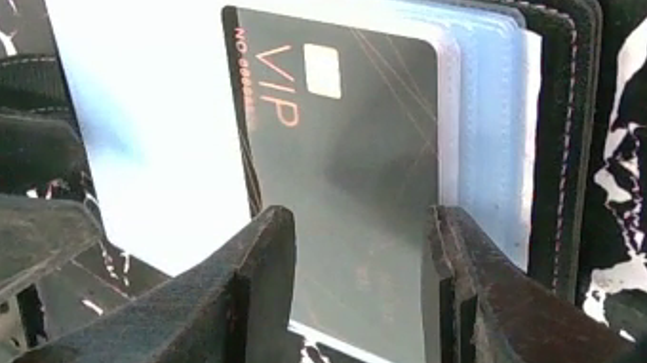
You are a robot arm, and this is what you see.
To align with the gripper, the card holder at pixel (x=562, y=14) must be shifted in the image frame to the left.
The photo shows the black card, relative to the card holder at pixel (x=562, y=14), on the left.
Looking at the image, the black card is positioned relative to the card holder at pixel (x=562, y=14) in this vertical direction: down.
